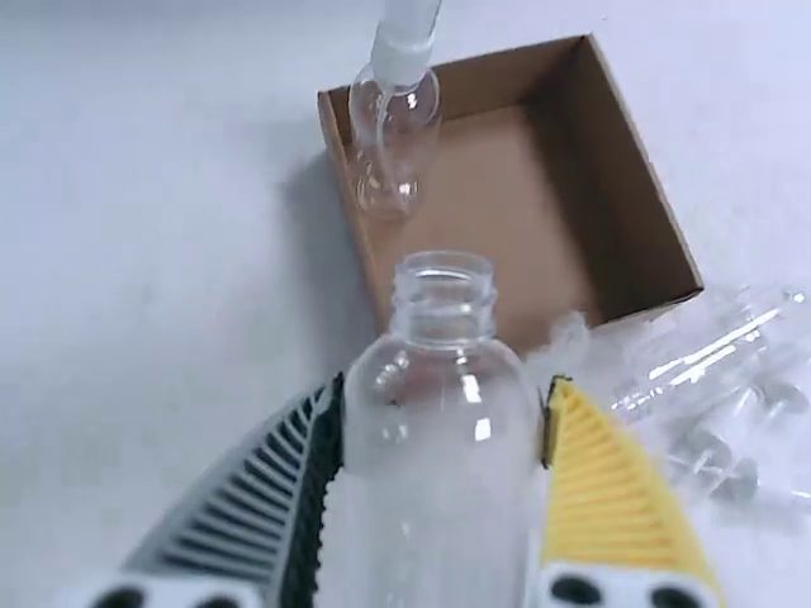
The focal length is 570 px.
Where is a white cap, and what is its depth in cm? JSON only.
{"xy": [403, 38], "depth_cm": 21.5}
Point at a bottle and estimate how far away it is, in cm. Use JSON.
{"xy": [440, 414], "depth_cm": 11.8}
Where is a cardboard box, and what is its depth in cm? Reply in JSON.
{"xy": [541, 184], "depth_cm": 34.5}
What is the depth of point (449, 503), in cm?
12.0
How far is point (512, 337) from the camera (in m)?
0.314
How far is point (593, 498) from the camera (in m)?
0.093
